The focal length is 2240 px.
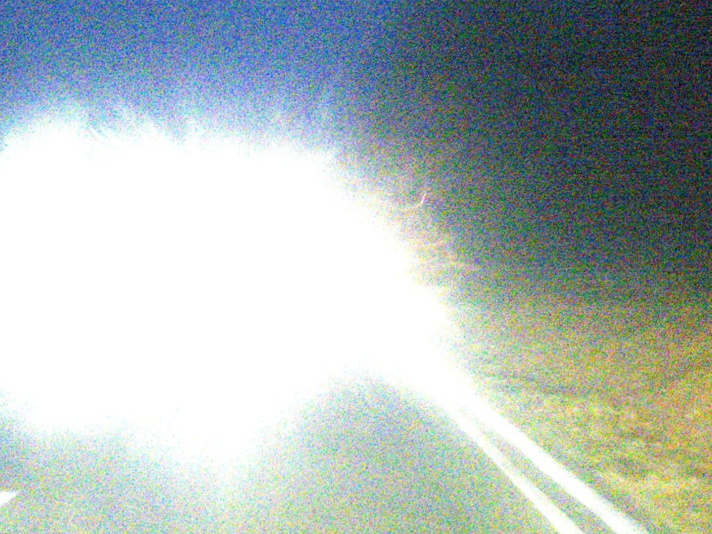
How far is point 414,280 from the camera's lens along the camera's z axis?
54.2 m

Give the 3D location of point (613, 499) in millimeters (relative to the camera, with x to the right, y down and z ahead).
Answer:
(1687, 1511, 14661)

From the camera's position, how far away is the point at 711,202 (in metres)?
38.0

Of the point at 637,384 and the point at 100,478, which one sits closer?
the point at 100,478

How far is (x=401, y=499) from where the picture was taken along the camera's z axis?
14537mm

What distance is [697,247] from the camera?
123 feet

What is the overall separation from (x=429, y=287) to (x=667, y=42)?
667 inches

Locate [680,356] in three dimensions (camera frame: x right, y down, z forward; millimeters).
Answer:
(3903, 1069, 26883)

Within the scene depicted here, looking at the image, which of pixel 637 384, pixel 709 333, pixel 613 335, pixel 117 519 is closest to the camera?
pixel 117 519

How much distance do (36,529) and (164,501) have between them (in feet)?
6.26

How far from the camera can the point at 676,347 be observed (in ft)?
92.4

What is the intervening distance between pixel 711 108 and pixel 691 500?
83.1 ft

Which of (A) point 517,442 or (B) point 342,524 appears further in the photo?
(A) point 517,442

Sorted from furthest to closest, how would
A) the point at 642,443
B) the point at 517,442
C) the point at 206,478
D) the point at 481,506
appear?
the point at 517,442 > the point at 642,443 > the point at 206,478 > the point at 481,506

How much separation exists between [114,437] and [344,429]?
2.68m

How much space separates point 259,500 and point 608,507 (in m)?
2.86

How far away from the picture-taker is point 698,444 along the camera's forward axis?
1748 cm

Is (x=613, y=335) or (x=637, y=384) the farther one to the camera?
(x=613, y=335)

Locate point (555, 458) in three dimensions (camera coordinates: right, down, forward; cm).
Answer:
(158, 150, 1765)

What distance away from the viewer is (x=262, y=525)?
13461mm

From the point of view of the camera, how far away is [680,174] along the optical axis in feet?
130

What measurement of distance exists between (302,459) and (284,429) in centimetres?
312

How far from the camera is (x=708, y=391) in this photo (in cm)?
2100
